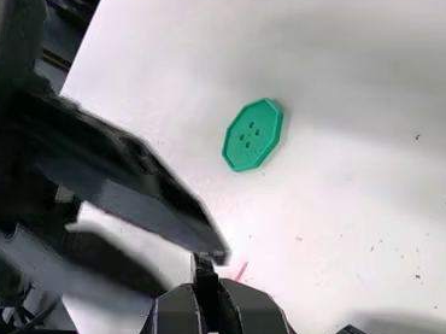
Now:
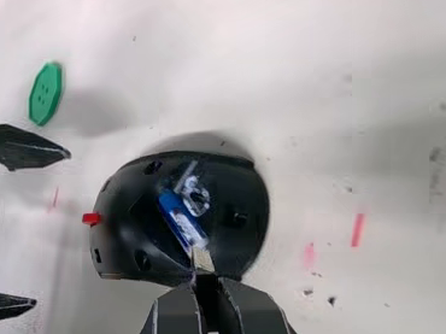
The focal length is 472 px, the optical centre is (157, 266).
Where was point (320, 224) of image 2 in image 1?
out of view
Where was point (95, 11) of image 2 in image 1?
[366, 64]
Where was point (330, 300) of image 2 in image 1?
out of view
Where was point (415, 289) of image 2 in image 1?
out of view
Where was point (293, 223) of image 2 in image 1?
out of view
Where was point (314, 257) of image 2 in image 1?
out of view
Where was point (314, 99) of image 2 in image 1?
out of view
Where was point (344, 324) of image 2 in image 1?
out of view
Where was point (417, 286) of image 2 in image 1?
out of view
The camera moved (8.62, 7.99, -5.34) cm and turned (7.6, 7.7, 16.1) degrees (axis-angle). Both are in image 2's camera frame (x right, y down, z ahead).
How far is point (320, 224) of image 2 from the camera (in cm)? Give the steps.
In image 1: out of view, so can't triangulate
Depth ≈ 16.9 cm
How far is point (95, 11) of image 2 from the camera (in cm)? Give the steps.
In image 1: (366, 64)
Lens distortion: small
Without the rotation = (366, 64) rotated by (-7.6, -7.7, -16.1) degrees = (237, 104)
Disparity in x = 237 - 95 = 142 px
Pixels from centre = 237 - 157 = 80 px
Depth = (focal length × move right - pixels from centre × move ahead) / disparity = (472 × 8.62 - 80 × (-5.34)) / 142 = (4068.64 - (-427.2)) / 142 = 4495.84 / 142 = 31.7 cm
